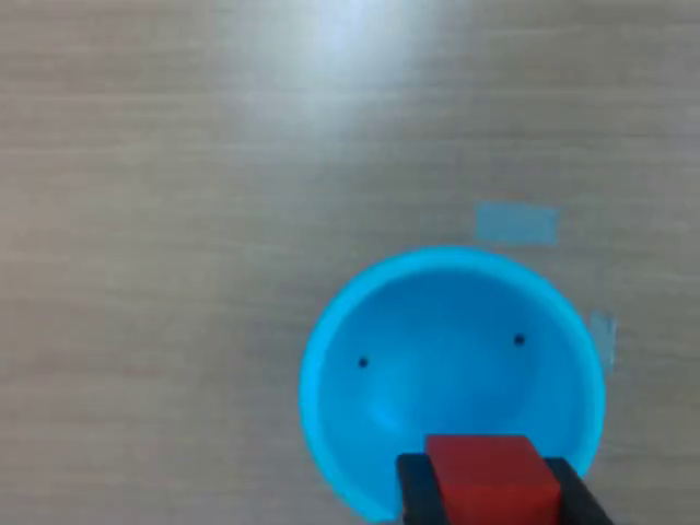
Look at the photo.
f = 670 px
Q: Okay, how far behind point (572, 440) does point (270, 471) sit?
A: About 89 millimeters.
Q: Camera distance of point (312, 303)?
A: About 298 millimeters.
Q: Report the depth value at point (422, 311).
A: About 288 millimeters.
Q: What's the distance between point (191, 312) and point (312, 303)?
A: About 55 millimeters.
Q: How far away does point (60, 48) sit from the point where this was shot?
A: About 296 millimeters.
Q: What's the depth to point (161, 492)?
A: About 315 millimeters.
Q: Estimate depth: point (191, 312).
A: About 304 millimeters.
